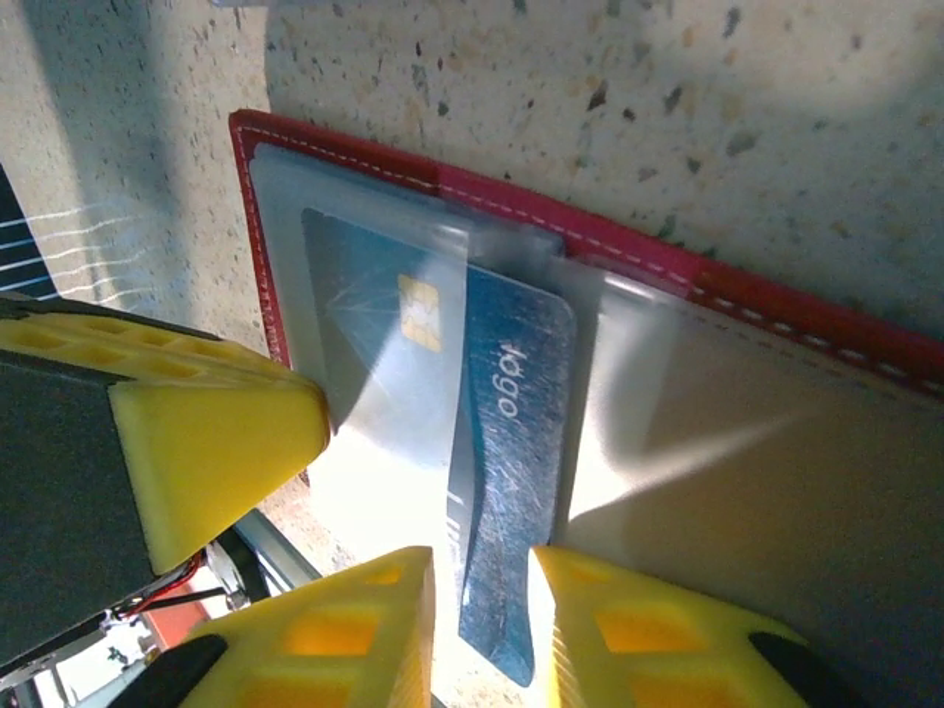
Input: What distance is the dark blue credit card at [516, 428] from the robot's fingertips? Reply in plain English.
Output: Distance from the claw tips to the dark blue credit card at [516, 428] is estimated at 27mm.
